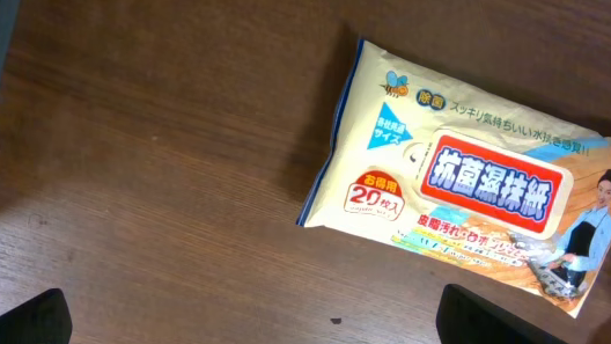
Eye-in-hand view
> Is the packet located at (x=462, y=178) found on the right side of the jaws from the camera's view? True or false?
True
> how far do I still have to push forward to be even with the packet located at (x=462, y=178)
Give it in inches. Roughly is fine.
6 inches
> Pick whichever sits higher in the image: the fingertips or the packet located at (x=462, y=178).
The packet located at (x=462, y=178)
